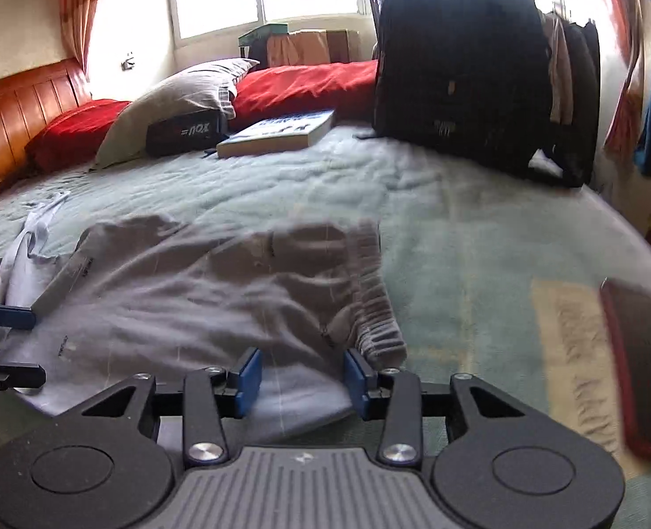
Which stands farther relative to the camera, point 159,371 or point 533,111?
point 533,111

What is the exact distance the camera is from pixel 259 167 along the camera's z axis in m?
0.454

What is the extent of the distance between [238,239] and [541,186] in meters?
0.412

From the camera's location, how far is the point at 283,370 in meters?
0.160

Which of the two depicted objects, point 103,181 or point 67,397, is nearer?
point 67,397

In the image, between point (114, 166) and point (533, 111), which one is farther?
point (114, 166)

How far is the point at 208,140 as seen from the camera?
2.113ft

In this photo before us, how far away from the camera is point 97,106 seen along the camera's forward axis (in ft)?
3.368

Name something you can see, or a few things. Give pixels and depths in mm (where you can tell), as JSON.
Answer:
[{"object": "thick book", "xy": [279, 133], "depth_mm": 555}, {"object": "black backpack", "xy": [469, 65], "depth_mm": 425}, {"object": "red-cased phone", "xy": [642, 366]}, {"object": "pale green bedspread", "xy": [469, 224], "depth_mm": 292}]

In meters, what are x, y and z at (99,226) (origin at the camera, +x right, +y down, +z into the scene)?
(-0.211, -0.039, 0.255)

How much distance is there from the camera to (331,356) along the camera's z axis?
16.2cm

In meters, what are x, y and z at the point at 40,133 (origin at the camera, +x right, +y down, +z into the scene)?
(-1.117, -0.548, 0.858)

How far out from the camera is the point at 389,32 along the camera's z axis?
51.3 centimetres

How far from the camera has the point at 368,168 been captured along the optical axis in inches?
16.71

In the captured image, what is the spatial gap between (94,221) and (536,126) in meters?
0.688

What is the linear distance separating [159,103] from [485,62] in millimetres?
745

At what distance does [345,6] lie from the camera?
1.882 m

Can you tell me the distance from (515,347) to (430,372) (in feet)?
0.189
